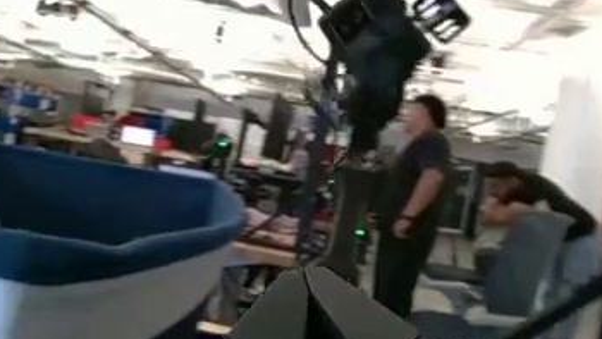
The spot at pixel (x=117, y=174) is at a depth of 48 cm.
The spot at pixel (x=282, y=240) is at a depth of 246 cm.
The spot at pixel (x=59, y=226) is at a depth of 49 cm.
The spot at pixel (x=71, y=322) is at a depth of 14 cm.
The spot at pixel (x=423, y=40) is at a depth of 54 cm.
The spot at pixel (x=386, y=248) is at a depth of 285 cm.
